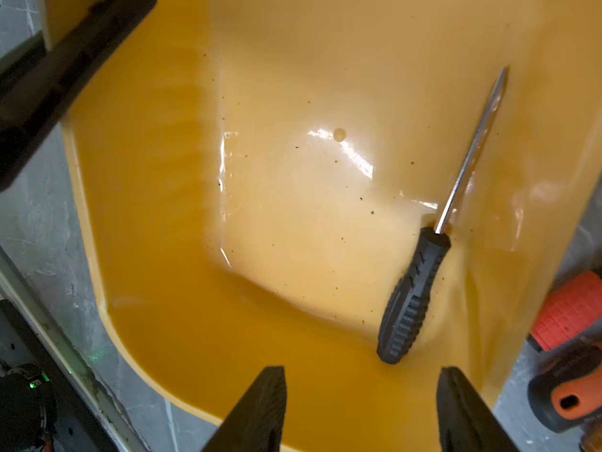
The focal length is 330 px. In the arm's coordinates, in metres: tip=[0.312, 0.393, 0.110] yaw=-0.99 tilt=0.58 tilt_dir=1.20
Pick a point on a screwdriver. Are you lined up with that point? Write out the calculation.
Screwdriver: pixel (412, 300)
Going straight down, the gripper lands at: (403, 307)
Error right in the image ≈ 0.005 m
Error up in the image ≈ 0.004 m
Image right, in the arm's axes = (cos(yaw), sin(yaw)) = (cos(-0.99), sin(-0.99)) = (0.549, -0.836)
Image up, in the arm's axes = (-sin(yaw), cos(yaw)) = (0.836, 0.549)
Move = error right × image right + error up × image up = 0.005 × (0.549, -0.836) + 0.004 × (0.836, 0.549) = (0.006, -0.002) m
Target = tip + move = (0.312, 0.393) + (0.006, -0.002) = (0.318, 0.391) m
Distance to move = √(0.006² + (-0.002)²) = 0.006 m
Lined up (within 0.02 m)? 0.006 < 0.02, so yes
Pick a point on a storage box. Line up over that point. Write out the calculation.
Storage box: pixel (333, 34)
Going straight down, the gripper lands at: (403, 307)
Error right in the image ≈ -0.029 m
Error up in the image ≈ 0.123 m
Image right, in the arm's axes = (cos(yaw), sin(yaw)) = (cos(-0.99), sin(-0.99)) = (0.549, -0.836)
Image up, in the arm's axes = (-sin(yaw), cos(yaw)) = (0.836, 0.549)
Move = error right × image right + error up × image up = -0.029 × (0.549, -0.836) + 0.123 × (0.836, 0.549) = (0.087, 0.092) m
Target = tip + move = (0.312, 0.393) + (0.087, 0.092) = (0.399, 0.485) m
Distance to move = √(0.087² + 0.092²) = 0.127 m
Lined up already (within 0.02 m)? 0.127 ≥ 0.02, so no
